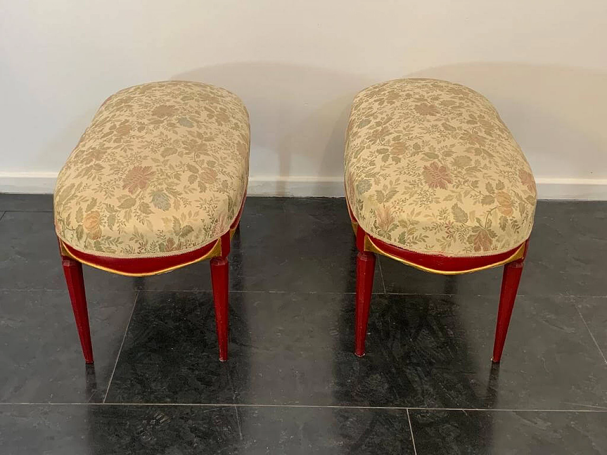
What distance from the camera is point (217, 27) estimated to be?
1.86 m

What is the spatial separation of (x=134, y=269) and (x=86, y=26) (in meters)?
0.91

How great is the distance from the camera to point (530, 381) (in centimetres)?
151

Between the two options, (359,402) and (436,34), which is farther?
(436,34)

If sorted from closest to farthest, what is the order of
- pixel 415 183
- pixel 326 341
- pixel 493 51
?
pixel 415 183 < pixel 326 341 < pixel 493 51

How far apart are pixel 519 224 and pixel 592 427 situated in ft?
1.64

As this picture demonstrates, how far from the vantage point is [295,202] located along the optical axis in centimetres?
215

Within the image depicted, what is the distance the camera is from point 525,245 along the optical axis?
136cm

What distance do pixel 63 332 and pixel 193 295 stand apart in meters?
0.34

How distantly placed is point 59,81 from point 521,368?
5.07 feet

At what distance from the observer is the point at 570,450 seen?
4.47ft

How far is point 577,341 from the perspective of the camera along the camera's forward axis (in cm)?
162

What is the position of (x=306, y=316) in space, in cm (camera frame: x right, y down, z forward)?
(1, 23, 169)

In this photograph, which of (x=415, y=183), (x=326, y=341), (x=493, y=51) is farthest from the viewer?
(x=493, y=51)

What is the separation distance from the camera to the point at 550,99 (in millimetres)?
2014

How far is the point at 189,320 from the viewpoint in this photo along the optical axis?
1.67m

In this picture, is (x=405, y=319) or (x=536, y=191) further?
(x=405, y=319)

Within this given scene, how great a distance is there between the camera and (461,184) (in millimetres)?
1297

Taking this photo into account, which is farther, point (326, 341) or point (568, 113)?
point (568, 113)

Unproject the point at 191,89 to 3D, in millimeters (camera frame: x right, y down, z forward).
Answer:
(-290, -356, 1662)

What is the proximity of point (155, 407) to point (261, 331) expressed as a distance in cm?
33

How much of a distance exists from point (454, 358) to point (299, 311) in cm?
41

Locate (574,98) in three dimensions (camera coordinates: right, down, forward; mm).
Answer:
(849, -404, 2020)
